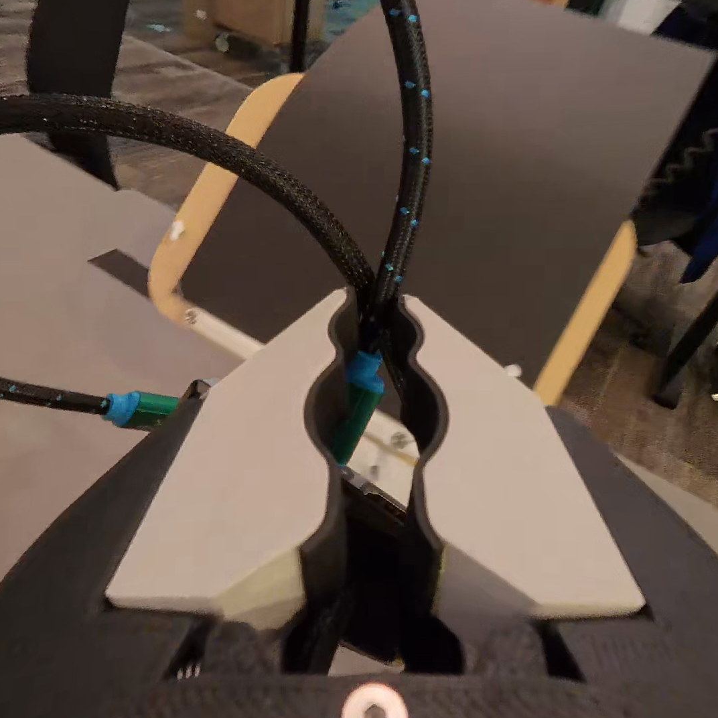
Of pixel column 406, row 234 and pixel column 301, row 275, the one in front from the camera's view is pixel column 406, row 234.
In this image, the depth of the dark switch at column 373, row 508 is roughly 0.141 m.
The camera sees pixel column 625, row 630 at a depth of 0.061 m.
The depth of pixel column 626, row 243 is 0.366 m.
